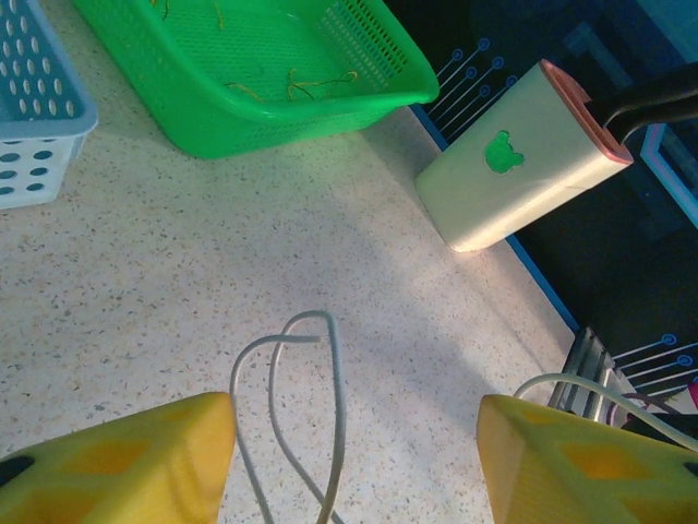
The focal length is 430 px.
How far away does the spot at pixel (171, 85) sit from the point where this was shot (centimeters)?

29.6

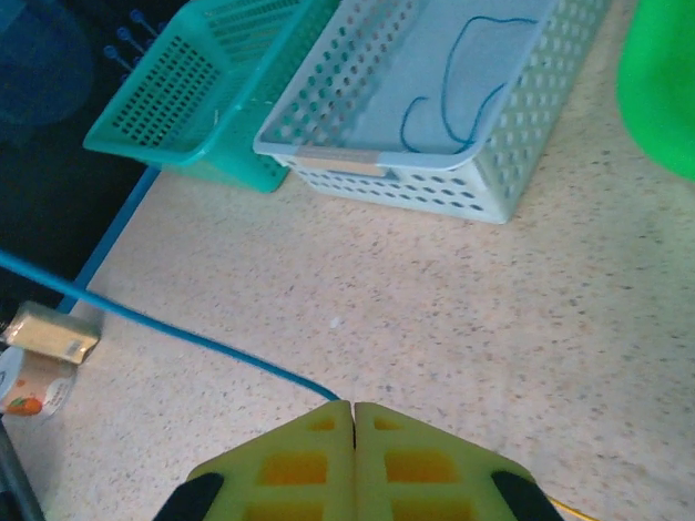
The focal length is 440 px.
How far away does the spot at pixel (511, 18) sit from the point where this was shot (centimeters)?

37.9

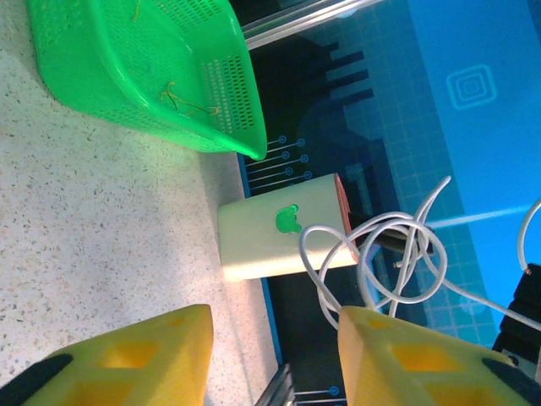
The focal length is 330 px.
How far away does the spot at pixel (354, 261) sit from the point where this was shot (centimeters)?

49.5

